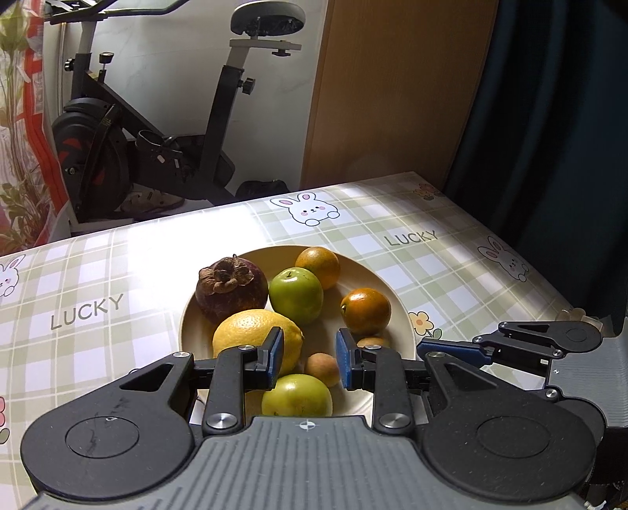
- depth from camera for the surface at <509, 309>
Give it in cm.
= 29.5
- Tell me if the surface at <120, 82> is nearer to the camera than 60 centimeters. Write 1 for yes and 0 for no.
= 0
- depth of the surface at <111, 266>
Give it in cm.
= 27.2
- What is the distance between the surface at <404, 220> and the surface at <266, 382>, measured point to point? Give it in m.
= 0.359
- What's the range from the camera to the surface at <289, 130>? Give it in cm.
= 114.2
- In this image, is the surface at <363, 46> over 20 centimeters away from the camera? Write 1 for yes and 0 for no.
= 1
